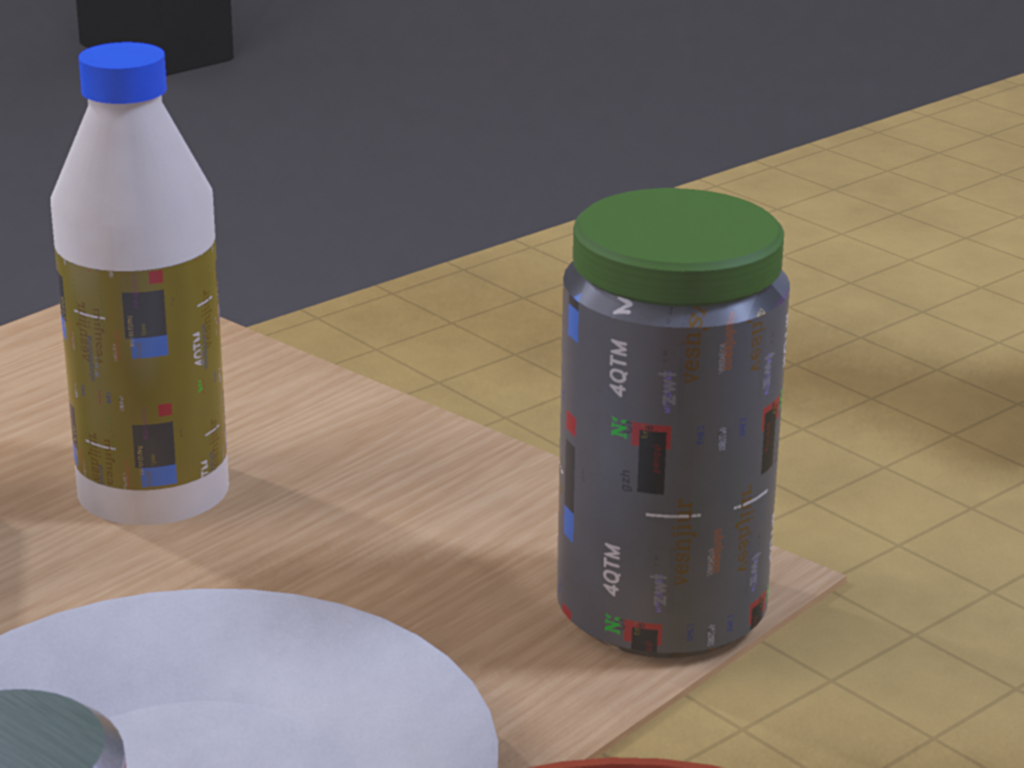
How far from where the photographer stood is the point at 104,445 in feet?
2.664

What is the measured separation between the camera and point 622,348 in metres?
0.693

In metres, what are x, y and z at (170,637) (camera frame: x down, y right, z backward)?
(0.085, -0.114, -0.728)

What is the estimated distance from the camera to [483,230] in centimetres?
268.3

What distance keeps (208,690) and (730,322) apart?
0.687ft

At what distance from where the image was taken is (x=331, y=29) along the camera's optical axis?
3428mm

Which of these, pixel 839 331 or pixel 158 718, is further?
pixel 839 331

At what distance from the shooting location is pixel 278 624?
731mm

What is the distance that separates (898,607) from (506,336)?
0.268m

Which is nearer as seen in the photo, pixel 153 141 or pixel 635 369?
pixel 635 369

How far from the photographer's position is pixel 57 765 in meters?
0.465

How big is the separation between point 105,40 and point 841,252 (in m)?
2.375

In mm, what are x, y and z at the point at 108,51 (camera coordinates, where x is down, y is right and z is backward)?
(-119, -144, -777)

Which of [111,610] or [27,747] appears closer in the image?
[27,747]

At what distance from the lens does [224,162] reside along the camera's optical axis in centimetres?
288.9

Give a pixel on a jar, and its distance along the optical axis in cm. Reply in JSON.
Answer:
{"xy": [670, 419], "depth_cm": 69.9}

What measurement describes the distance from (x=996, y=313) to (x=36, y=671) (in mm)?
503

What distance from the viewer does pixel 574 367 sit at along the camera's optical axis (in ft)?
2.340
